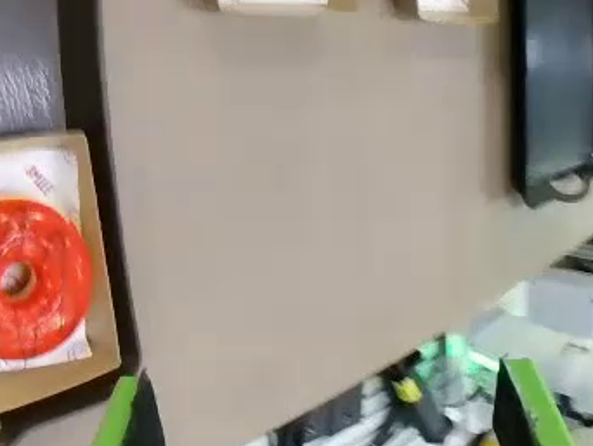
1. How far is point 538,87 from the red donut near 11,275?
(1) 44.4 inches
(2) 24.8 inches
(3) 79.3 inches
2
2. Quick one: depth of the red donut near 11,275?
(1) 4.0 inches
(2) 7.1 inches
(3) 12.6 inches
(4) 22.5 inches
3
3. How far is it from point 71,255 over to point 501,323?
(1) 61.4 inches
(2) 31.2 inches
2
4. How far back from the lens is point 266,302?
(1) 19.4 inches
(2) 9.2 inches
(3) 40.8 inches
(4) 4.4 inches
1
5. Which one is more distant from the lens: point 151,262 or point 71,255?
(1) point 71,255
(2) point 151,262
2
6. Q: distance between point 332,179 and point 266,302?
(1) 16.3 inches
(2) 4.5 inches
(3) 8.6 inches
2
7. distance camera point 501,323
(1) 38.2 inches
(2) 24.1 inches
1
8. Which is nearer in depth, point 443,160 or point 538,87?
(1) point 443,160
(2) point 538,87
1
